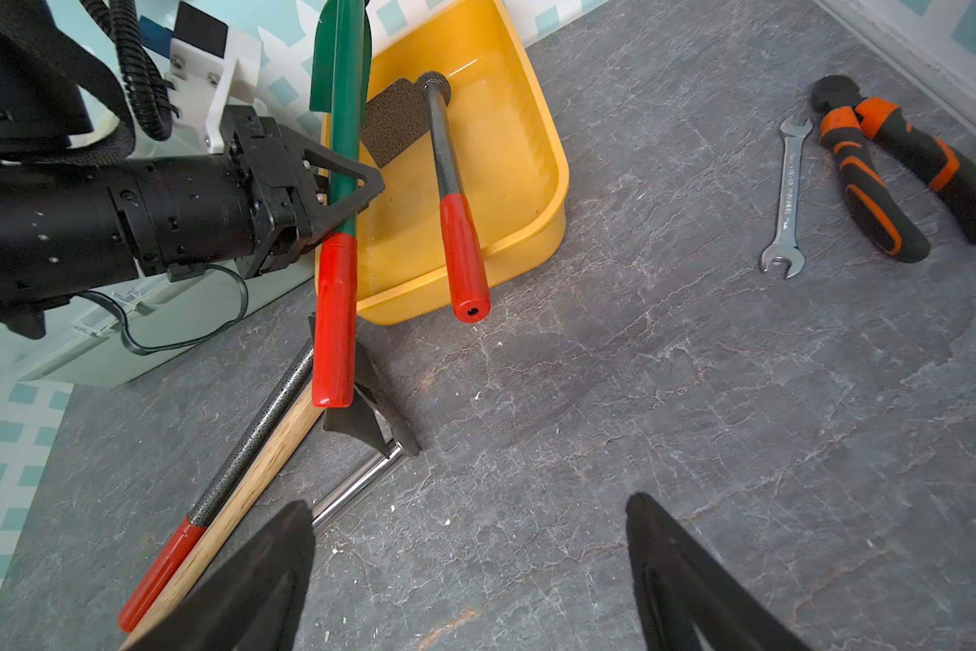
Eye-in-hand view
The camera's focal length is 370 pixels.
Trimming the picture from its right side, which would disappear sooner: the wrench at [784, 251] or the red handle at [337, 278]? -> The wrench
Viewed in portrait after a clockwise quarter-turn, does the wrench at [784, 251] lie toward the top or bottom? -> Bottom
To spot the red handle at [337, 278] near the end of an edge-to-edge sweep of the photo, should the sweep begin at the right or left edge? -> Right
